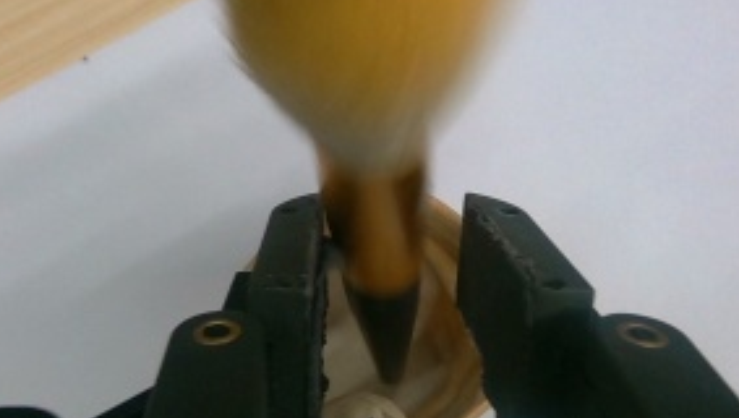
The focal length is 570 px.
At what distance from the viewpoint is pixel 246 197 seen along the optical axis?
22.3cm

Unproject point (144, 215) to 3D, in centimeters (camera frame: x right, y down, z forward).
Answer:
(-8.6, 0.3, 21.3)

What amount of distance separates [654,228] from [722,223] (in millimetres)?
34

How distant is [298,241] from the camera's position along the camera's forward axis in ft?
0.301

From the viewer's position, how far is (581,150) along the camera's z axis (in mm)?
259

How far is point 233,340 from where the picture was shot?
6.9 centimetres

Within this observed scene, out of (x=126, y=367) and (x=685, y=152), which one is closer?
(x=126, y=367)

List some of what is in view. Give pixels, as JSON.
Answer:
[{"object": "brush", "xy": [366, 90]}]

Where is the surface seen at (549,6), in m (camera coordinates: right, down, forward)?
(0.090, -0.101, 0.286)

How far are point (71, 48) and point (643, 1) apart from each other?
28.5cm

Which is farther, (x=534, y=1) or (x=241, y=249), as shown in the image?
(x=534, y=1)

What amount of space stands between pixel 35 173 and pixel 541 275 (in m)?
0.201

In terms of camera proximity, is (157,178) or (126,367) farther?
(157,178)

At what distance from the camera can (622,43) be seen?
0.286m

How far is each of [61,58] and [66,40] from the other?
1.0cm

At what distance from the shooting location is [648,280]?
9.53 inches

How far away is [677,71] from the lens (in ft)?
0.936

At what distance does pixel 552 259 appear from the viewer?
85mm
